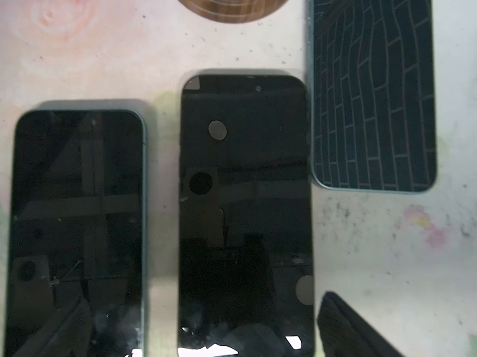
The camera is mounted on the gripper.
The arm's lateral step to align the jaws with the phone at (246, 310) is 1 inch right.
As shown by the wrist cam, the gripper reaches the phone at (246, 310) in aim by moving down.
